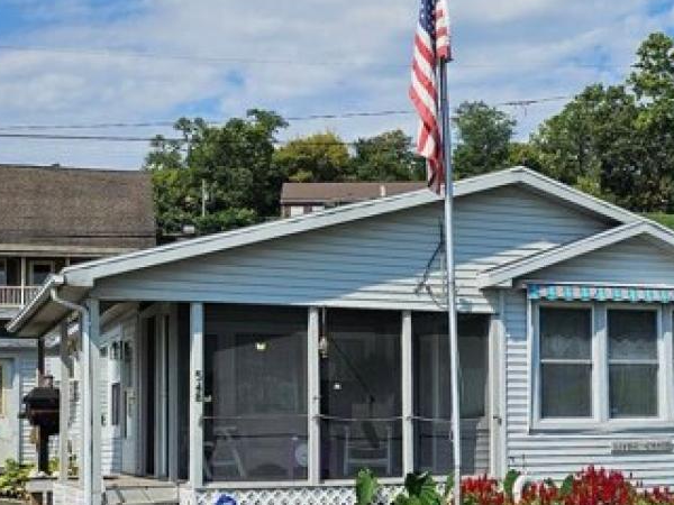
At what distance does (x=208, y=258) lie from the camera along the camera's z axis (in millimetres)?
15166

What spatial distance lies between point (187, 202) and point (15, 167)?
2573cm

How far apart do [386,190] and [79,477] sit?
189 ft

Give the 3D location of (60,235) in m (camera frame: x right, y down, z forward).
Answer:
(-10.22, -0.61, 50.54)

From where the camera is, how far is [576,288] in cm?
1647

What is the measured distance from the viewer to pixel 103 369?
2078 cm

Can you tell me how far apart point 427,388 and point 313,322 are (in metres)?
1.85

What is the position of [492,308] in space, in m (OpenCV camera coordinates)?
(1.92, 0.69, 16.33)

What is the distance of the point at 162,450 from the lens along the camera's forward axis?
17.0 meters

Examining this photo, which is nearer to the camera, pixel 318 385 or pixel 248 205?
pixel 318 385

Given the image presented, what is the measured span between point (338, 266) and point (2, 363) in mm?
14676

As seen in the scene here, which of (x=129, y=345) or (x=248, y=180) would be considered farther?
(x=248, y=180)

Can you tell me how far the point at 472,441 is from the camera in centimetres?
1636

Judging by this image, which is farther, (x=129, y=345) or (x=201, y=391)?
(x=129, y=345)

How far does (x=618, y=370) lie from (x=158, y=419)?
5935 mm

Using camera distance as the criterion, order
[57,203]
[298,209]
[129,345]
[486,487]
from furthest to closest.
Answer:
[298,209], [57,203], [129,345], [486,487]

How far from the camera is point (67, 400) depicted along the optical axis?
17.9m

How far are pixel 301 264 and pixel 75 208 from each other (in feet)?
126

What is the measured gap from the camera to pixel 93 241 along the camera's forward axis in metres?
51.6

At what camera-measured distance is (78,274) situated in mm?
14323

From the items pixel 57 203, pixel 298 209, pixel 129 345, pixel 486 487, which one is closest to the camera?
pixel 486 487

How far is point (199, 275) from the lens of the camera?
15.1 m

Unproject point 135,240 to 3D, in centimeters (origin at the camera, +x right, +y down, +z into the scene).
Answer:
(-776, -43, 5240)
